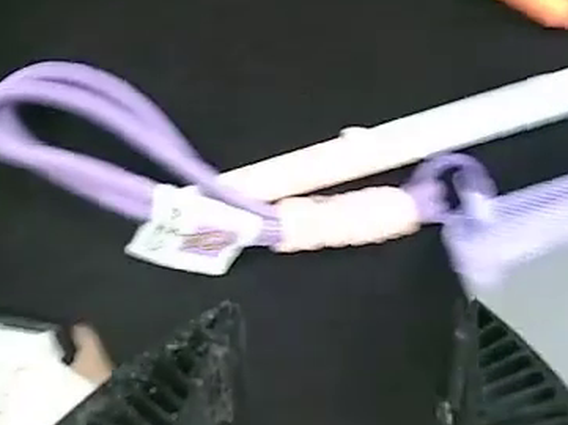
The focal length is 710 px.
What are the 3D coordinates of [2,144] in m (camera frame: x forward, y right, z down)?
(0.191, -0.075, -0.018)

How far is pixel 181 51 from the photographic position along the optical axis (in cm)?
20.7

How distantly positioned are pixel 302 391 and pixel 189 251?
2.60 inches

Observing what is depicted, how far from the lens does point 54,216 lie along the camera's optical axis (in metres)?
0.217

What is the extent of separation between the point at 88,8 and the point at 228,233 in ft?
0.243

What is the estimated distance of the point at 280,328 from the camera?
0.233m

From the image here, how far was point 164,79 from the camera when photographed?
208mm

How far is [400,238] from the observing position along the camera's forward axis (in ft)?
0.749

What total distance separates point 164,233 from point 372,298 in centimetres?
7.3

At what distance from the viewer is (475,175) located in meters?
0.220

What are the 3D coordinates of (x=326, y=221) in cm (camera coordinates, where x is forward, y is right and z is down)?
(21.9, 1.3, 0.3)

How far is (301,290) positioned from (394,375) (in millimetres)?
46

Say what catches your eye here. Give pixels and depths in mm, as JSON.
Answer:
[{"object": "strap", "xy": [98, 128], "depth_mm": 210}]

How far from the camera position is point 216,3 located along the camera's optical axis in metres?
0.204

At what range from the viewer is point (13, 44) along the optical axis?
0.665 ft
